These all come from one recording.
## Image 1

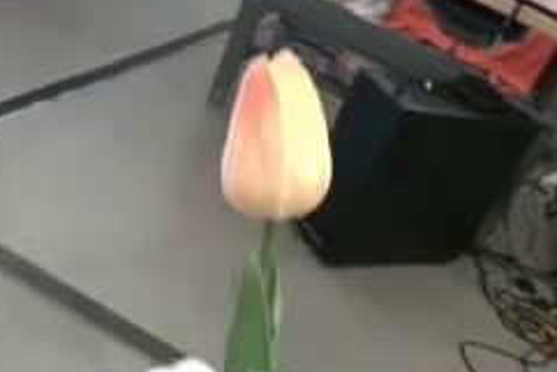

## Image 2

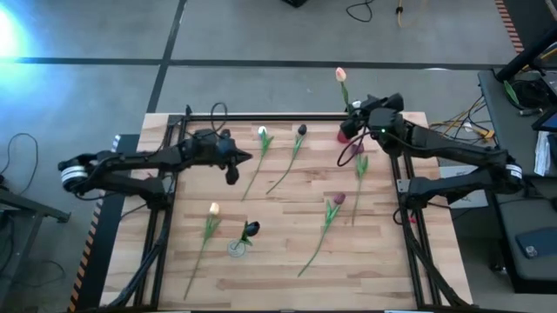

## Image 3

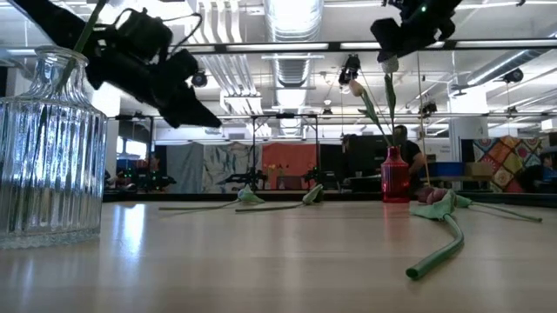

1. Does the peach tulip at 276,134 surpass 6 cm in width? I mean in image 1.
no
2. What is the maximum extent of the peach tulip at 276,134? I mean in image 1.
4.8 cm
